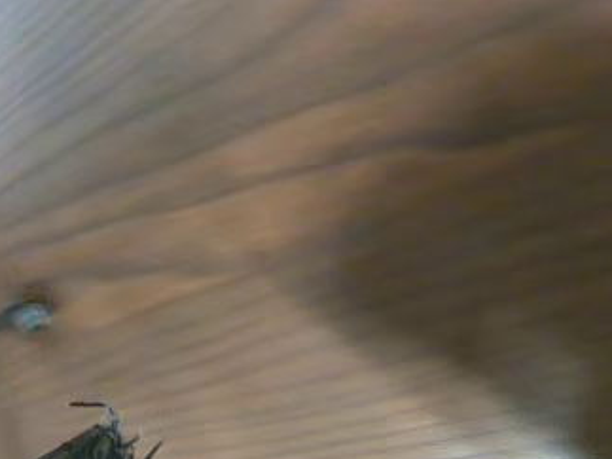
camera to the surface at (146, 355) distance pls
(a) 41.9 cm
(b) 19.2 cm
(b)
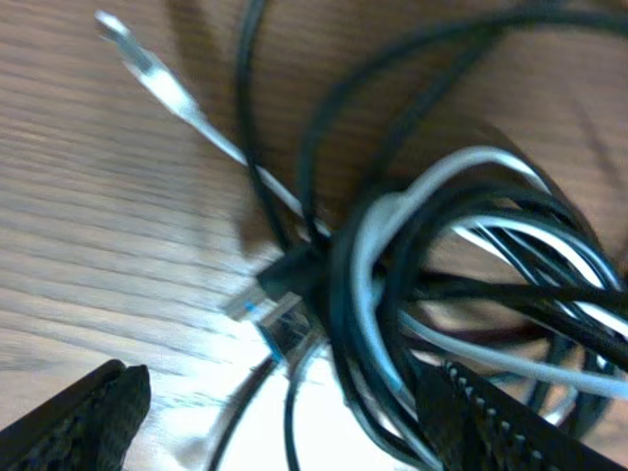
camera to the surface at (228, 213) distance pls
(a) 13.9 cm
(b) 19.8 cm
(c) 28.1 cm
(a)
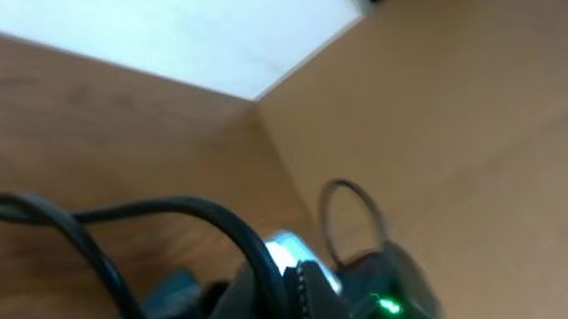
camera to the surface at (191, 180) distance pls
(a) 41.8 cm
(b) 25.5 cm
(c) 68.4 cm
(c)
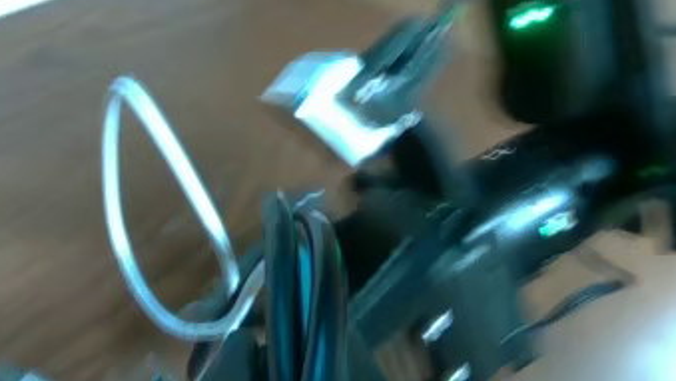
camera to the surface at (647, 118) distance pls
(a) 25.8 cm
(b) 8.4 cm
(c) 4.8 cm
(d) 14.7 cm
(a)
